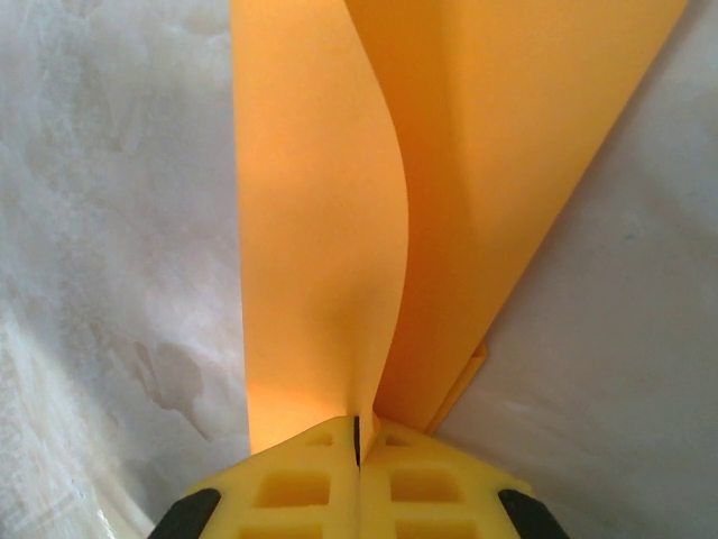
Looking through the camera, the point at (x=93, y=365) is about 7.1 in away.
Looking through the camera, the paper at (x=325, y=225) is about 3.6 in away.
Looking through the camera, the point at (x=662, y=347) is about 2.4 in away.
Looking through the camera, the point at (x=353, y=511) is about 2.3 in away.
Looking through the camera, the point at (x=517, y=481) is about 2.6 in away.
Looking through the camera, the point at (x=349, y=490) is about 2.5 in away.
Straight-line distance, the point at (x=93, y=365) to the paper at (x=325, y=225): 5.7 in.
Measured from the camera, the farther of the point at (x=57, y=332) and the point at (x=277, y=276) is the point at (x=57, y=332).
